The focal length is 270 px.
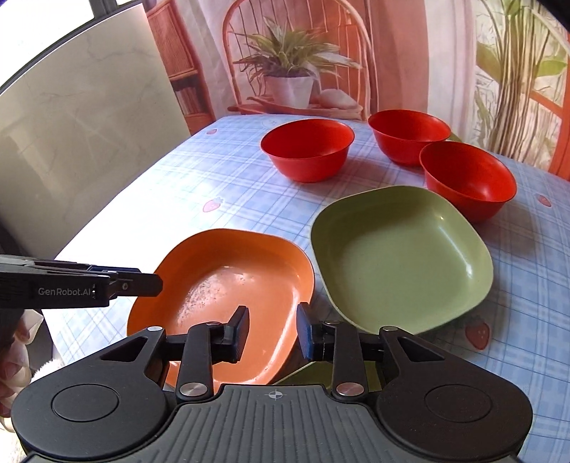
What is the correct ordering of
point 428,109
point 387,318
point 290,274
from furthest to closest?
point 428,109
point 290,274
point 387,318

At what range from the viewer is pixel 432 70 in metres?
0.351

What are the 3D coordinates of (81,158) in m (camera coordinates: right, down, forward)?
(-0.769, -0.352, 0.791)

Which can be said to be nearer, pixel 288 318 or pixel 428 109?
pixel 288 318

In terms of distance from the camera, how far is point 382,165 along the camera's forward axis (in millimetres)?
331

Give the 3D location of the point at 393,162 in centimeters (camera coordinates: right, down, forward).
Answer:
(16.1, -11.8, 33.1)

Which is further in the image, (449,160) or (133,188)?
(133,188)

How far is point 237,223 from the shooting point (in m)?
0.300

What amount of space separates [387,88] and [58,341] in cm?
69.9

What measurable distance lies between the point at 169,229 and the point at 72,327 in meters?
0.182

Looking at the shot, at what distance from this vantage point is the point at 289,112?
0.633 meters

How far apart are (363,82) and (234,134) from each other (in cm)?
29.7

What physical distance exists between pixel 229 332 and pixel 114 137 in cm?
111.8

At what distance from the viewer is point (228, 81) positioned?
658mm

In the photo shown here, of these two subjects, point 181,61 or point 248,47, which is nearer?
point 248,47

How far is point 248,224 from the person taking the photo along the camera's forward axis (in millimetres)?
295

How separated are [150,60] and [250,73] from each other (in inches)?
21.42

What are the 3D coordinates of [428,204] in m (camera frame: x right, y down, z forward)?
(0.158, -0.046, 0.243)

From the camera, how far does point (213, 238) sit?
0.228 meters

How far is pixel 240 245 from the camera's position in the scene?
0.226 metres

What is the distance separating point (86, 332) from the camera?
0.232 meters

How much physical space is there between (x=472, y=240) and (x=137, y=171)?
118.0 cm

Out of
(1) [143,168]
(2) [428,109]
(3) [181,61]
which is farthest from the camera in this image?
(1) [143,168]
